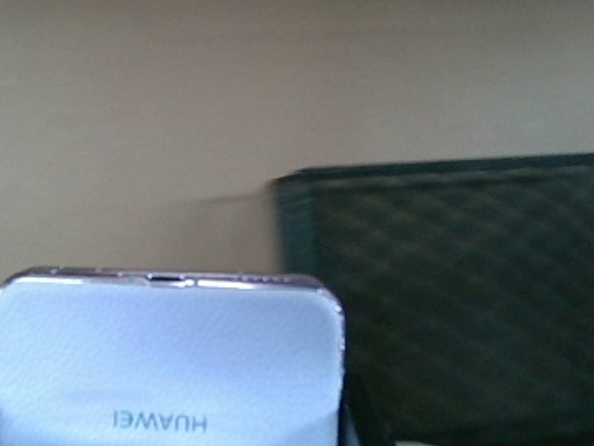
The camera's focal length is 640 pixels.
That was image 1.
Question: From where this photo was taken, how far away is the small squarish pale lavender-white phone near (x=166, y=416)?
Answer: About 138 millimetres from the camera.

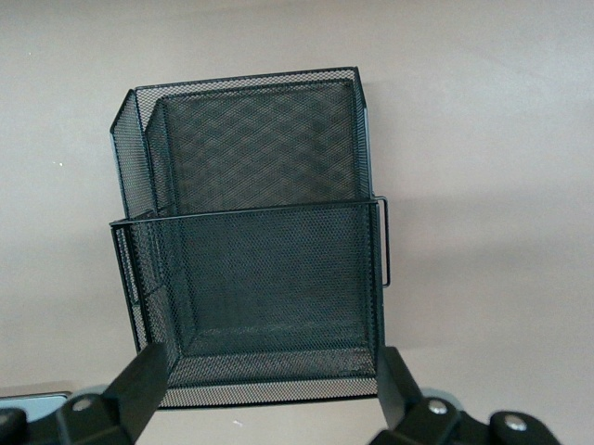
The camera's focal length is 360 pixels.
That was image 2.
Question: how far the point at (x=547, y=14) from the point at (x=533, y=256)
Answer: The distance is about 297 millimetres.

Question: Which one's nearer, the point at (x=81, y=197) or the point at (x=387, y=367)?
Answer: That would be the point at (x=387, y=367).

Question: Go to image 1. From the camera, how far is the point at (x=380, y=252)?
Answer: 412 millimetres.

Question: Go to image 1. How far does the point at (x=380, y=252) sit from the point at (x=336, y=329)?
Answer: It comes to 276 millimetres.

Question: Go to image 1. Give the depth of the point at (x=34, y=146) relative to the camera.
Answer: Around 364 millimetres.

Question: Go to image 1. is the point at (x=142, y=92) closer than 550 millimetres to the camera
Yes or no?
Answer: yes

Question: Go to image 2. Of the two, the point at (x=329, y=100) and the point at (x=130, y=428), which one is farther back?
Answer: The point at (x=329, y=100), it's more distant.

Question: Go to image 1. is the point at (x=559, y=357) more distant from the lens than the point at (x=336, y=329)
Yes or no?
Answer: yes

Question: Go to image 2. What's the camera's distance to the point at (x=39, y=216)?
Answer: 489 millimetres or so.

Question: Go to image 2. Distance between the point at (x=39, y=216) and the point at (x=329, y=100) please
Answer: roughly 422 millimetres

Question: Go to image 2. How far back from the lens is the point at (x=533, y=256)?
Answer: 477 millimetres or so.

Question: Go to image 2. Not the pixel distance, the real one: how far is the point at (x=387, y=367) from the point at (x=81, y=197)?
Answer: Roughly 489 millimetres.

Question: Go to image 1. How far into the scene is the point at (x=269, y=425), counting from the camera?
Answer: I'd say 140 millimetres.

